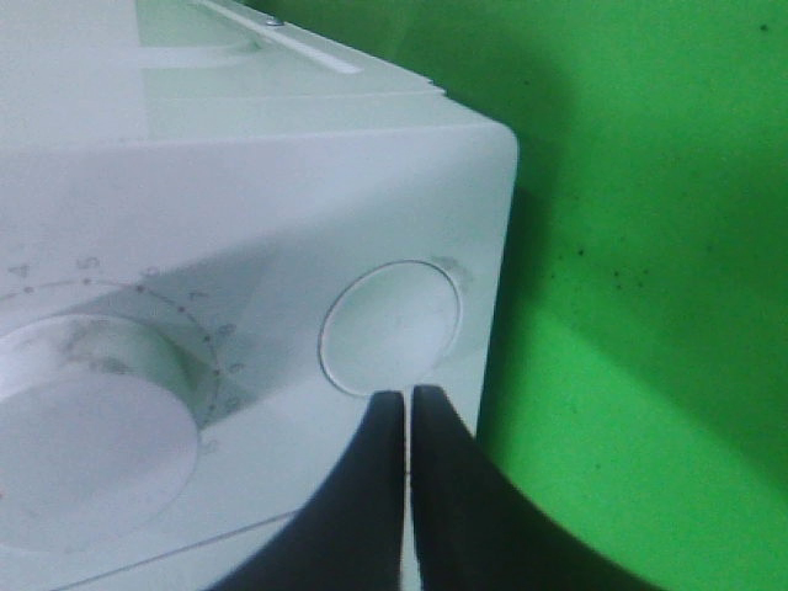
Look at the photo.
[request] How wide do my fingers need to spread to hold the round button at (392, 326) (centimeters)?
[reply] 3.5
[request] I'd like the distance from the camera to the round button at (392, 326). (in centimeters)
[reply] 13.4
